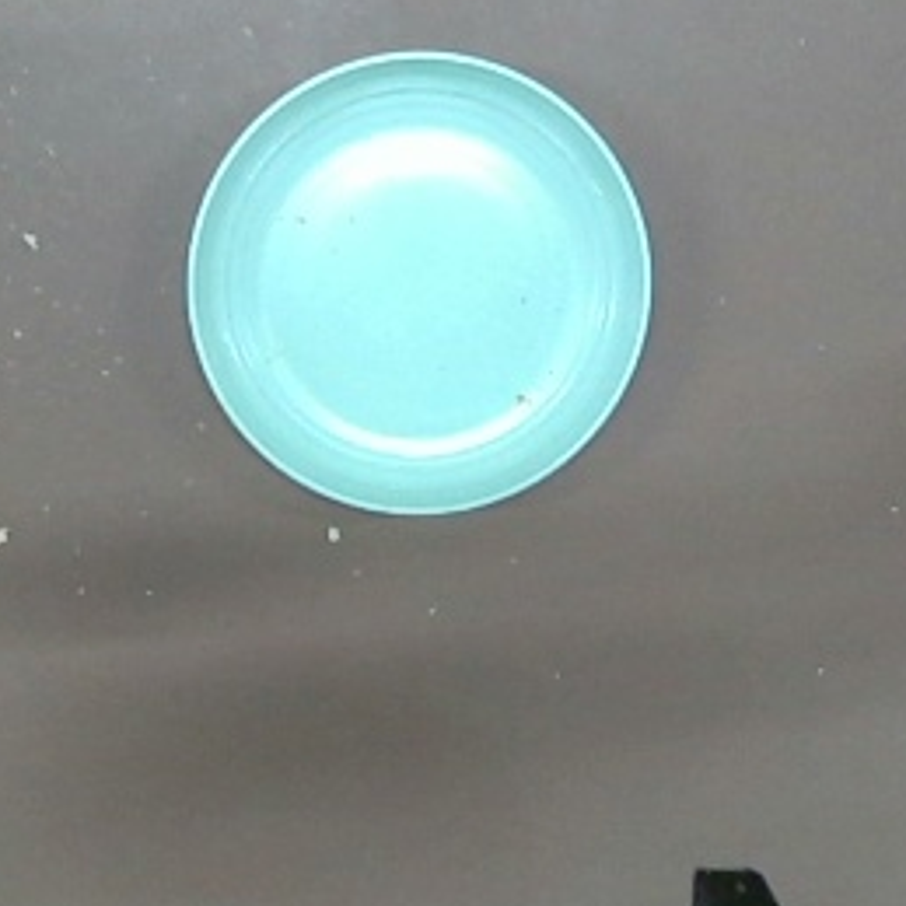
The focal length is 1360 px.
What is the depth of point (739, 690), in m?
0.635
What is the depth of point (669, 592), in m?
0.627
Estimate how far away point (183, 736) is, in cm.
63.1
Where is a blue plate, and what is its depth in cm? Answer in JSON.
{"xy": [421, 250], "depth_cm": 59.7}
